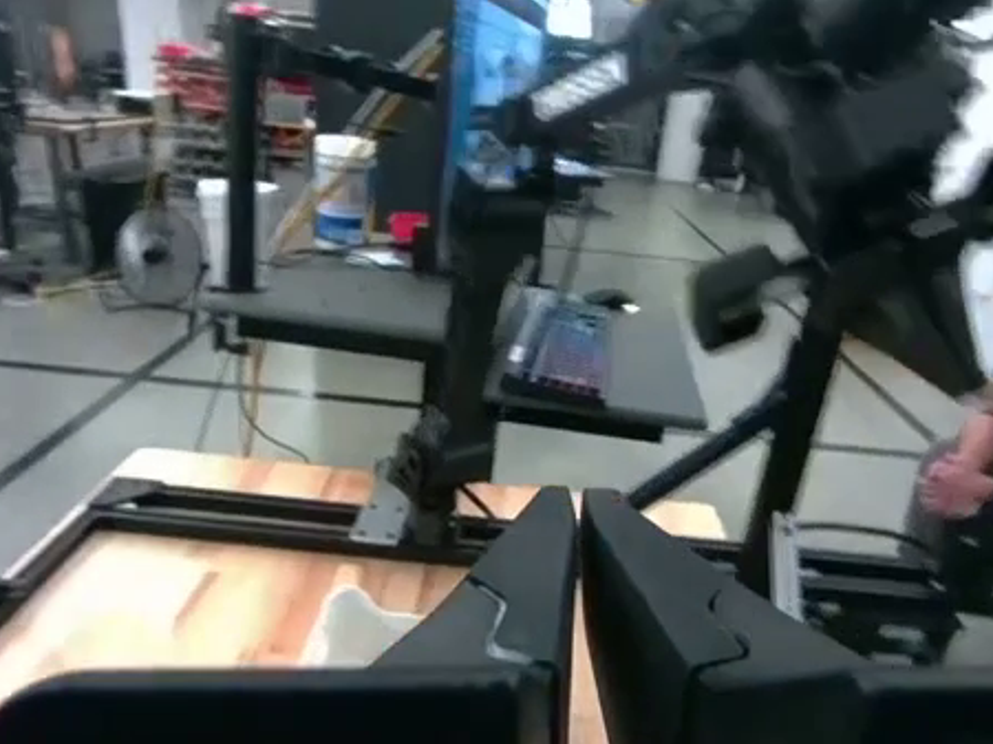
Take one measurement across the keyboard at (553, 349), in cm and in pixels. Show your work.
Physical size ≈ 15.7 cm
Edge pixels: (511, 344), (607, 357)
Size in the image = √((607 − 511)² + (357 − 344)²) = 97 px
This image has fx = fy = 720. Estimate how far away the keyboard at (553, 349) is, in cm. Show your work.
Depth = focal length × physical size ÷ size in the image = 720 × 15.7 ÷ 97 = 116.5 cm
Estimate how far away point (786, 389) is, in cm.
68.8
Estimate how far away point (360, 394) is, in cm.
314.0
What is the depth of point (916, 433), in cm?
326.8
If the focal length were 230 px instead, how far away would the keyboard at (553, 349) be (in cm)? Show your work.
Depth = focal length × physical size ÷ size in the image = 230 × 15.7 ÷ 97 = 37.2 cm
